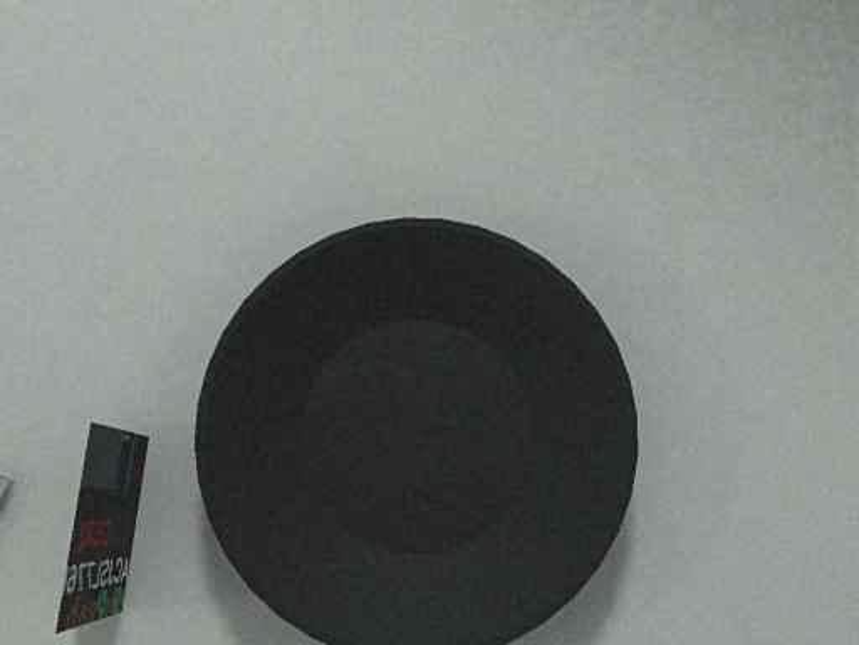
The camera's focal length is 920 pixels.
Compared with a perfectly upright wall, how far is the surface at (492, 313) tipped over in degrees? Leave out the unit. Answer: 60
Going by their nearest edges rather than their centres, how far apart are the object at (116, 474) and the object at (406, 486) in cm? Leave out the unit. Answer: 2.2
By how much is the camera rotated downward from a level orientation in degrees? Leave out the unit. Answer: 79
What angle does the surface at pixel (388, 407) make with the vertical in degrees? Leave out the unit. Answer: 90
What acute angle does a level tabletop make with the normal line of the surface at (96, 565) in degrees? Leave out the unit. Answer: 0
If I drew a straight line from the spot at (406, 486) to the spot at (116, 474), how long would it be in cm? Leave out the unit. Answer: 9.5
